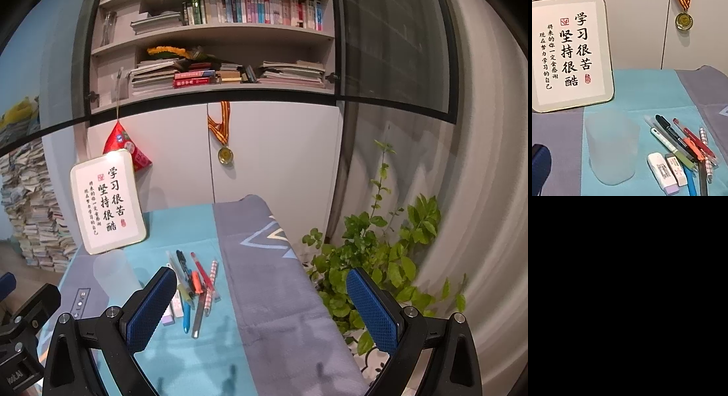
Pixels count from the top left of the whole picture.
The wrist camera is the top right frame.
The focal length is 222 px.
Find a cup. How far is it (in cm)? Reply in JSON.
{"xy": [613, 149], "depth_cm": 27.1}
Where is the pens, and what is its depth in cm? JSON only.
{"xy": [686, 147], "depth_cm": 37.5}
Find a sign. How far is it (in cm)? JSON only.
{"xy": [568, 53], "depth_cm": 44.9}
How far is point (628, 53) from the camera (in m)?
0.811
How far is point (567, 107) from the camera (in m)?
0.457
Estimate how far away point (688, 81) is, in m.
0.616
